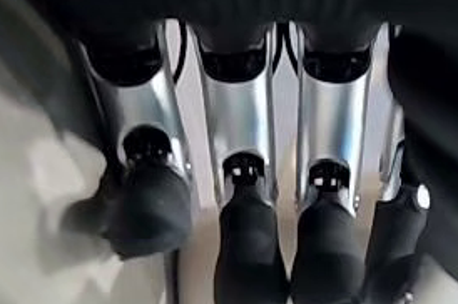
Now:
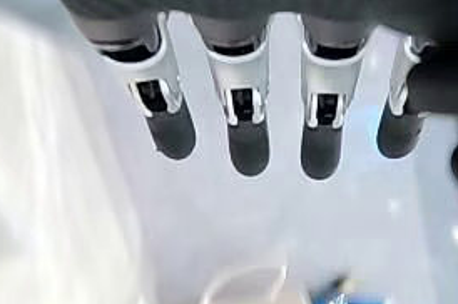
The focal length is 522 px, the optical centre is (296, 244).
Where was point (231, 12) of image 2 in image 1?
on the gripper
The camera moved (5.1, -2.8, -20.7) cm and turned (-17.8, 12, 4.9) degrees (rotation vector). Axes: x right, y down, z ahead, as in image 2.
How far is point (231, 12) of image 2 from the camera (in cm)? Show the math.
In image 1: it moves with the camera, so can't triangulate
Depth by eye ≈ 7.6 cm
